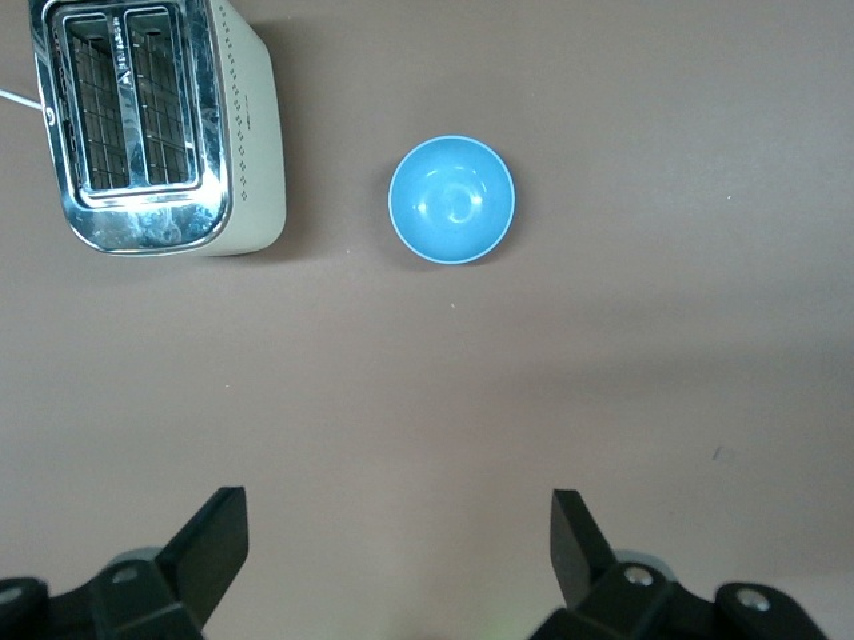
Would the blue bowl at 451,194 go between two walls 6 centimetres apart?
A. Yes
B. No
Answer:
B
